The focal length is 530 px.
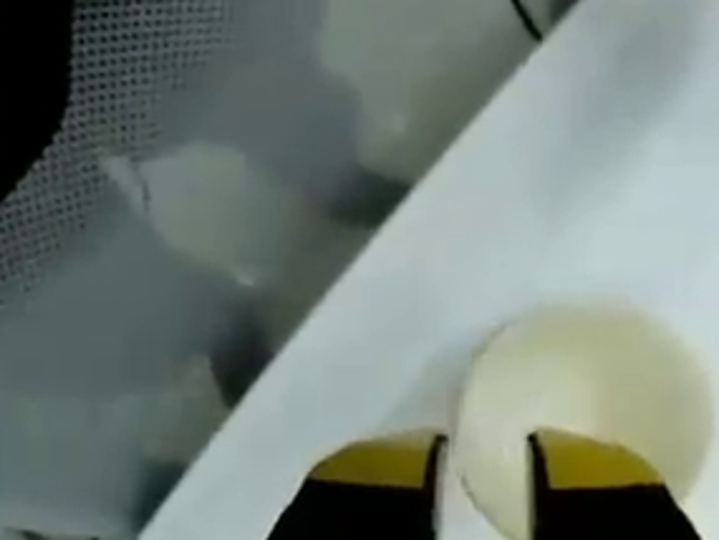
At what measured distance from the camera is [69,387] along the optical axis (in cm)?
22.1

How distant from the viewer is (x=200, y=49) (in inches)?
7.36

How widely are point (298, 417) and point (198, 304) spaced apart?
7.0 centimetres

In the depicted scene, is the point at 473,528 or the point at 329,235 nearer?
the point at 473,528

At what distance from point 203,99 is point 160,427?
0.525 ft

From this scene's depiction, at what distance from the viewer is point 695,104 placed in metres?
0.229

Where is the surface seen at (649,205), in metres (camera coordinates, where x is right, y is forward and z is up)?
(0.136, 0.225, 0.028)

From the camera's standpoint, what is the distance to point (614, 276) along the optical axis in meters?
0.222

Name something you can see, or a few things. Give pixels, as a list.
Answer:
- mesh chair [150,64]

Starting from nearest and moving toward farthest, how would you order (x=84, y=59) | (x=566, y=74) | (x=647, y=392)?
(x=647, y=392) < (x=84, y=59) < (x=566, y=74)

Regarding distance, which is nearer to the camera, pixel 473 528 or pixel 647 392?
pixel 647 392

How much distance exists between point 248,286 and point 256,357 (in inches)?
1.60

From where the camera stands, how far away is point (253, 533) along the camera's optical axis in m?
0.226

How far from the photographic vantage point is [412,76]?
24.3cm

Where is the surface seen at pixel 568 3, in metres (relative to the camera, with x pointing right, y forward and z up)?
(0.116, 0.264, 0.153)

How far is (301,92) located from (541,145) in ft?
0.373

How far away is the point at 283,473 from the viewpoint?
0.751 feet

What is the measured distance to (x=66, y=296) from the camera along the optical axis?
204 mm
